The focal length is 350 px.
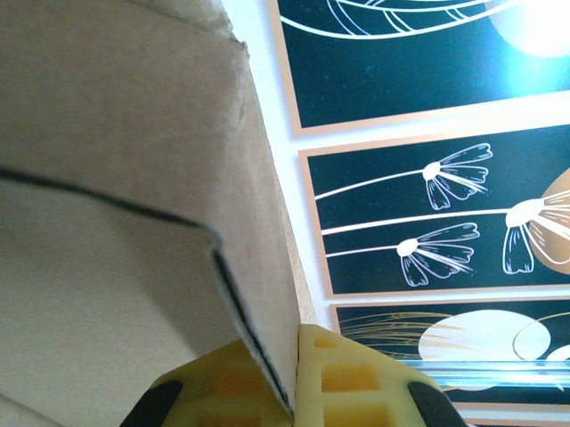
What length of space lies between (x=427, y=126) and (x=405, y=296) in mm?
346

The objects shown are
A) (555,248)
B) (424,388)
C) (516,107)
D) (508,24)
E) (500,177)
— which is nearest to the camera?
(424,388)

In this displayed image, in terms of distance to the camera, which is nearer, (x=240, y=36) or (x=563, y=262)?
(x=240, y=36)

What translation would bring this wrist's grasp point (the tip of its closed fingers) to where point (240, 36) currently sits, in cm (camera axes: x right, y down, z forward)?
(-4.9, -23.4, 29.8)

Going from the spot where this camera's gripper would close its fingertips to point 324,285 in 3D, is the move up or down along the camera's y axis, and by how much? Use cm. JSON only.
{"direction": "down", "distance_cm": 9.6}

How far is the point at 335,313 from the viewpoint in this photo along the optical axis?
716 mm

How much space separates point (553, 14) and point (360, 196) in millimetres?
288

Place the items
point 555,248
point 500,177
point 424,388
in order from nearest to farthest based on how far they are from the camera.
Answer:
point 424,388
point 500,177
point 555,248

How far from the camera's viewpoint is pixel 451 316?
0.684 metres

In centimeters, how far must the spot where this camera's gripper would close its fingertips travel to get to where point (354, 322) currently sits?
67.8

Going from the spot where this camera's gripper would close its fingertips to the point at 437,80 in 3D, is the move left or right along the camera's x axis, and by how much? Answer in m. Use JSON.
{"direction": "right", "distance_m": 0.176}

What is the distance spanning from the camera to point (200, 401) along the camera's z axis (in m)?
0.059

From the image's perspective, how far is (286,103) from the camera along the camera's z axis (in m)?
0.438

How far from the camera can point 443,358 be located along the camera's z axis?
0.784m

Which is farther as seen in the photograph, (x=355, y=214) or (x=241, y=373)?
(x=355, y=214)

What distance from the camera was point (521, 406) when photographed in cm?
72.1

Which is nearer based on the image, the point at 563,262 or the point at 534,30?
the point at 534,30

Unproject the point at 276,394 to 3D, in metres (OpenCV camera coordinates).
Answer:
(-0.001, 0.031, 0.061)

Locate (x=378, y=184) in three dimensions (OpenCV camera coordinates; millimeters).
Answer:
(135, -44, 503)

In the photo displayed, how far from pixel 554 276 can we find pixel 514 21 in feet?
1.425

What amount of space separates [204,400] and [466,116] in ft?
1.514

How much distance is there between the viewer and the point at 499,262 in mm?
578

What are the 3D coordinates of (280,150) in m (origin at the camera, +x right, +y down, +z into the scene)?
(-0.003, -0.088, 0.482)

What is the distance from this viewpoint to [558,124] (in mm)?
421

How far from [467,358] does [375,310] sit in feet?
0.882

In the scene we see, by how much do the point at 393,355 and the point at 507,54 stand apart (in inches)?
25.58

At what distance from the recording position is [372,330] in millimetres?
742
